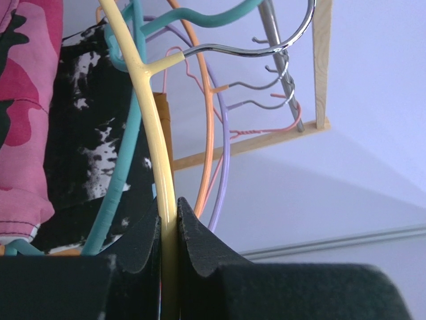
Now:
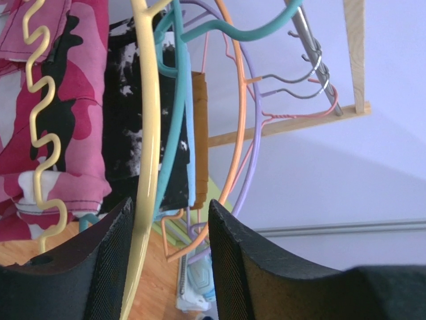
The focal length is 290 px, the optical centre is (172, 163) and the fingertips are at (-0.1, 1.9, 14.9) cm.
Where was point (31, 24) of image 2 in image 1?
out of view
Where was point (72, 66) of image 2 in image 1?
[13, 64]
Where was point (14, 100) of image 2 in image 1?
out of view
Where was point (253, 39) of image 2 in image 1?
[221, 24]
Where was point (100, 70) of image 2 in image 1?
[48, 73]
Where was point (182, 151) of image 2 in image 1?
[146, 170]
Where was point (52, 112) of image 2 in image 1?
out of view
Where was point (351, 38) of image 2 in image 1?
[317, 40]
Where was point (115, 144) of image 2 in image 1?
[70, 164]
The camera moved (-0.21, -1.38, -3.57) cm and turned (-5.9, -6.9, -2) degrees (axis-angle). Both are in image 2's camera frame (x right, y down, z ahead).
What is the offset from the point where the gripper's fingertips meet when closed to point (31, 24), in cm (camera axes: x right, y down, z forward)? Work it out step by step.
Same point in image 1: out of view, so can't triangulate
Depth by eye: about 28.7 cm
Right of the camera: about -14.1 cm
Down from the camera: about -13.9 cm
From the fingertips = (right, down, depth) - fingertips = (-14.1, -13.9, 28.7) - (-0.1, 1.9, 14.9) = (-14.0, -15.8, 13.8) cm
Between the fingers? no
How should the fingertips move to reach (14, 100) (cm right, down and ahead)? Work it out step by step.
Same point in image 1: out of view, so can't triangulate
Depth by eye: about 26.8 cm
Right of the camera: about -14.8 cm
Down from the camera: about -5.9 cm
From the fingertips = (right, down, depth) - fingertips = (-14.8, -5.9, 26.8) - (-0.1, 1.9, 14.9) = (-14.7, -7.8, 11.9) cm
Between the fingers? no
